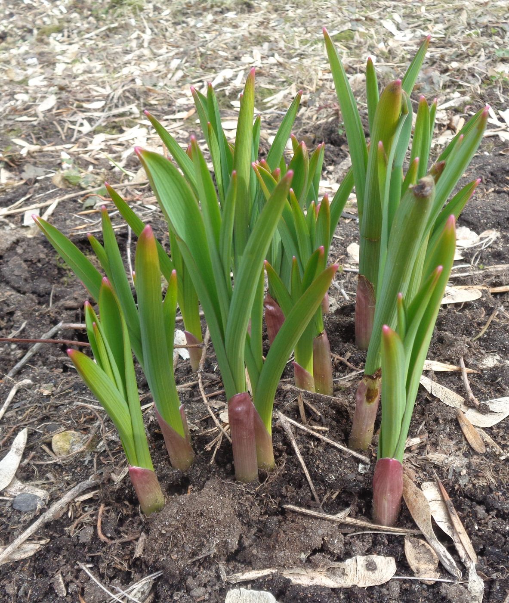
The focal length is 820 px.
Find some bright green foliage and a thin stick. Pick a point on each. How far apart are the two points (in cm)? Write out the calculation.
Bright green foliage: at (411, 345), depth ≈ 26.9 cm
Thin stick: at (349, 520), depth ≈ 31.3 cm
Offset in the image plane ≈ 7.1 cm
Depth offset = 31.3 - 26.9 = 4.4 cm
Distance = √(offset in the image plane² + depth offset²) = √(7.1² + 4.4²) = 8.4 cm
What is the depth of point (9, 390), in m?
0.41
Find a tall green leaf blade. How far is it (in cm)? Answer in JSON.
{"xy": [251, 278], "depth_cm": 26.4}
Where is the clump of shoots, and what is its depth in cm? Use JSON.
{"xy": [396, 204], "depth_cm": 29.7}
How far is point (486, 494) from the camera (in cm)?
32.0
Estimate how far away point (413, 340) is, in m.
0.27
